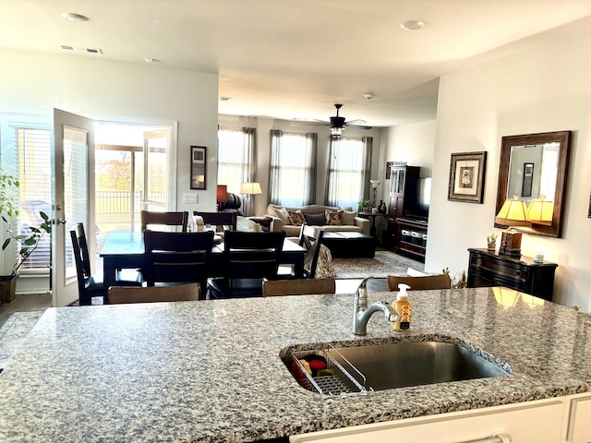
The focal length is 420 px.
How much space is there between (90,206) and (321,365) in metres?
4.08

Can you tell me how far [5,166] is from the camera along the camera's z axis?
4602 millimetres

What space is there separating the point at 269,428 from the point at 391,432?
0.32m

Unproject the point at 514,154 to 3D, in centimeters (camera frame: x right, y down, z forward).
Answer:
(209, -64, 405)

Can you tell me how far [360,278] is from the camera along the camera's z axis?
617 cm

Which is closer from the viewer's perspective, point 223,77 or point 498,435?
point 498,435

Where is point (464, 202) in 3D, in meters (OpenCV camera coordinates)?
(1.87, -0.21, 4.72)

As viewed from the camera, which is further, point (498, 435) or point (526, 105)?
point (526, 105)

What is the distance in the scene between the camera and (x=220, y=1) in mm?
3082

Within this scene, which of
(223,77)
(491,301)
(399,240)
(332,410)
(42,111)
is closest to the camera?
(332,410)

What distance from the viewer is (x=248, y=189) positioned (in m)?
8.62

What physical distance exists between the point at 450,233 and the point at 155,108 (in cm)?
378

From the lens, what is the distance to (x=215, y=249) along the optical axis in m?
3.35

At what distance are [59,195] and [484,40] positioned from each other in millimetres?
4075

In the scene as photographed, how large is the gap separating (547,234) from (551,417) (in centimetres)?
288

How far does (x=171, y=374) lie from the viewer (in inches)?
46.4

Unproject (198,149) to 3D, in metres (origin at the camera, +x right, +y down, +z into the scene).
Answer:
(-1.22, -0.90, 5.32)

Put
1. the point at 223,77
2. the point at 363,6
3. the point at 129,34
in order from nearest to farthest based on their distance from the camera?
1. the point at 363,6
2. the point at 129,34
3. the point at 223,77

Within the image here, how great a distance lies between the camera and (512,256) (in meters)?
3.80

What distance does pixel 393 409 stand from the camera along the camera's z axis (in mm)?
1064

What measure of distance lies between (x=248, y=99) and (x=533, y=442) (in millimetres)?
6571

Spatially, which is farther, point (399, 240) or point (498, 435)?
point (399, 240)

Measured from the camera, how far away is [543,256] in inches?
143
